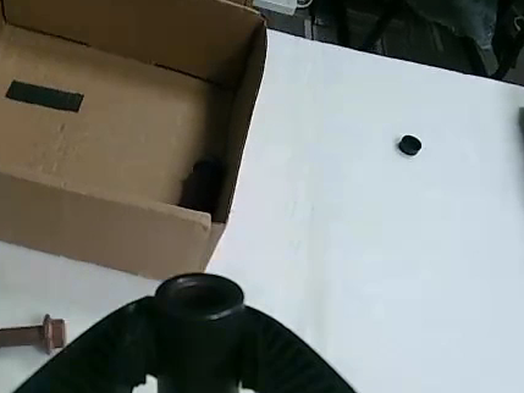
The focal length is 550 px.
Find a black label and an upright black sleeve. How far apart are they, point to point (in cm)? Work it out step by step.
Black label: at (44, 97), depth ≈ 38.1 cm
Upright black sleeve: at (197, 361), depth ≈ 12.5 cm
Gap in the image plane ≈ 17.1 cm
Depth gap = 38.1 - 12.5 = 25.6 cm
Total distance = √(gap in the image plane² + depth gap²) = √(17.1² + 25.6²) = 30.8 cm
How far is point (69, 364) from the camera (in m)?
0.110
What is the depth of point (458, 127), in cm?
45.7
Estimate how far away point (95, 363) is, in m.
0.110
